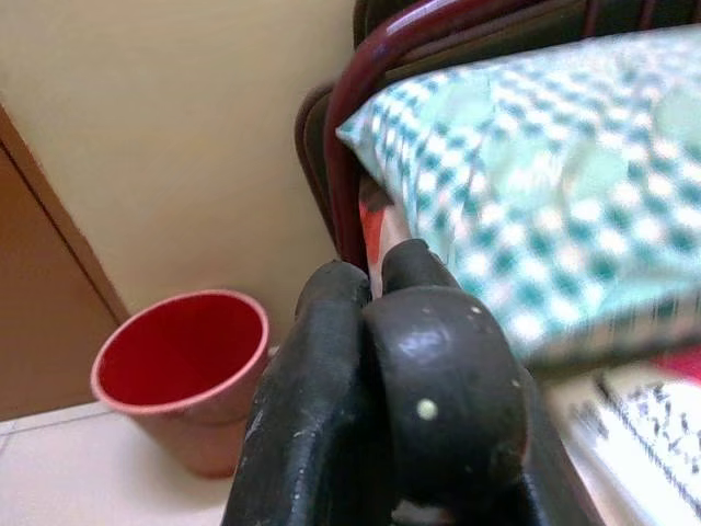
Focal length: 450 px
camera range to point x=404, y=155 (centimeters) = 41.5
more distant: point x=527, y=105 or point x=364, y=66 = point x=364, y=66
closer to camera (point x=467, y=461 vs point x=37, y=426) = point x=467, y=461
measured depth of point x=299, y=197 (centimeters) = 78.4
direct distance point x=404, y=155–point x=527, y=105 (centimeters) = 11.2
